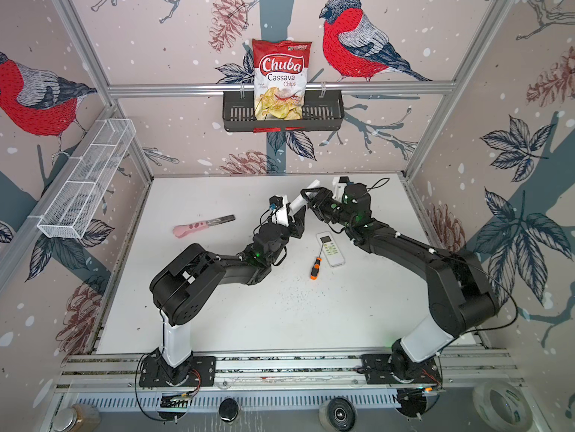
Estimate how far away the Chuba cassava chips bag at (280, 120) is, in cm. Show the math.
Endpoints: (255, 120), (304, 119)
Physical size ~ 16.4 cm
Apparent size = sqrt((304 - 255)**2 + (120 - 119)**2) = 49 px
Focal length ~ 270 px
Distance = focal length * physical size / apparent size = 270 * 16.4 / 49 = 90.4 cm
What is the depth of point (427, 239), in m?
1.033
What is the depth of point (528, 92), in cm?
68.7
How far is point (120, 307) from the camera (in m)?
0.872
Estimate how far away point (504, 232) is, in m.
0.770
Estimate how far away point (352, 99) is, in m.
1.015
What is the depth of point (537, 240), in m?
0.677
